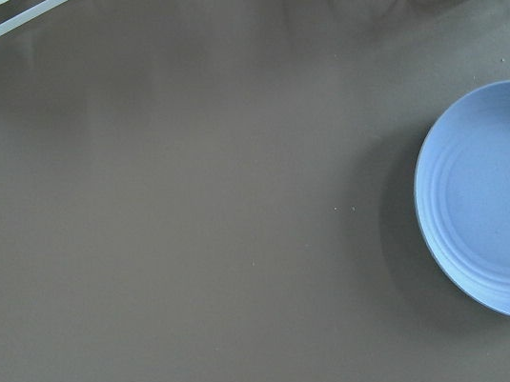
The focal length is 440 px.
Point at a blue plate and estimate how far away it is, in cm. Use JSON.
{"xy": [462, 176], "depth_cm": 43.7}
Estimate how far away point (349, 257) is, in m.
0.42
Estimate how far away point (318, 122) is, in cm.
43.9
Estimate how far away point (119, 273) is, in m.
0.41
